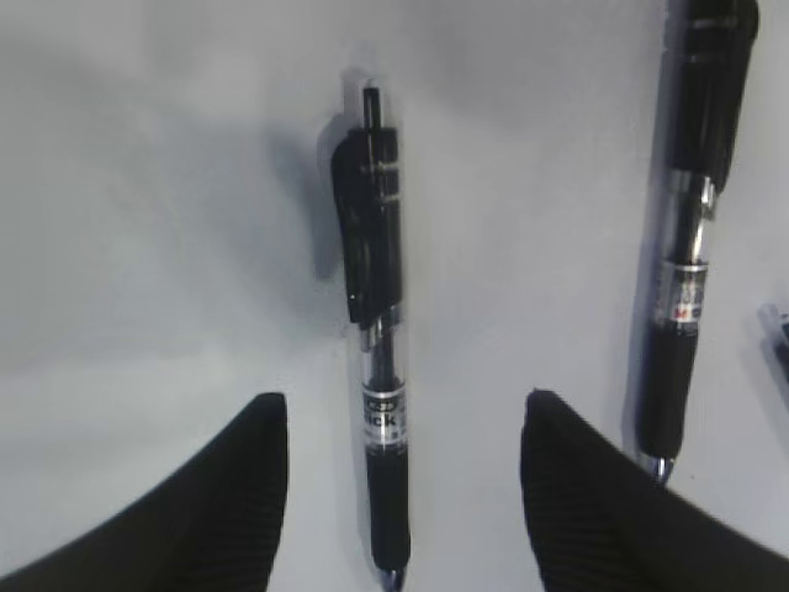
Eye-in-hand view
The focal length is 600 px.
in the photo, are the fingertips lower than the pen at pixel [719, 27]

Yes.

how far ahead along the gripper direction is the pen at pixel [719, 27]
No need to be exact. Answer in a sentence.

In the gripper's forward direction, the gap from the tips to the pen at pixel [719, 27] measures 5 cm.

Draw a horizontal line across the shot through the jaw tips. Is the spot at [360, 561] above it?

No.

